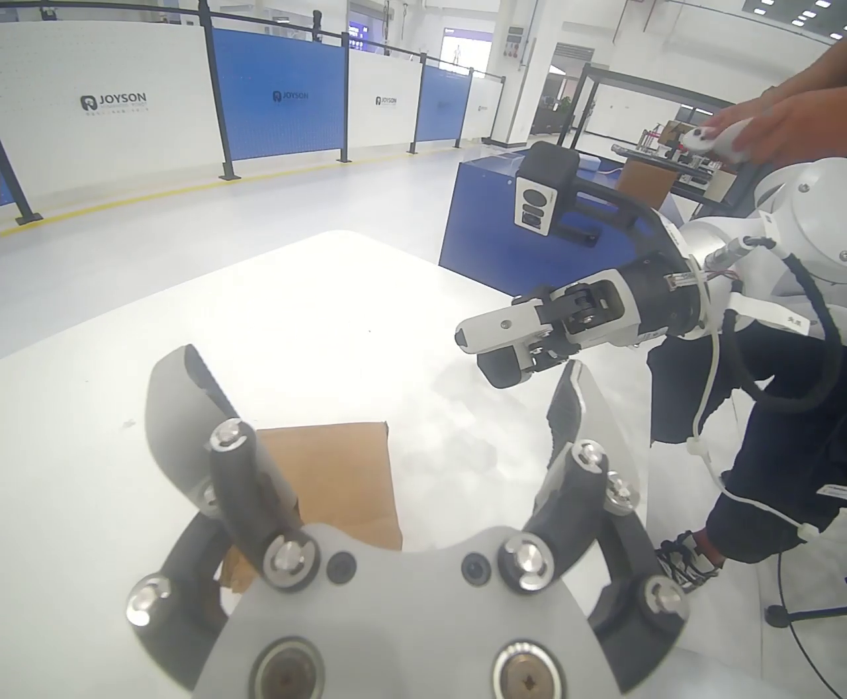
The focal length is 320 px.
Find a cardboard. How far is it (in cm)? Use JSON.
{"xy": [648, 183], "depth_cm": 53.2}
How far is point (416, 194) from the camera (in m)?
3.155
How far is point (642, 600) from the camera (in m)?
0.061
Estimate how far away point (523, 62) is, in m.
4.613
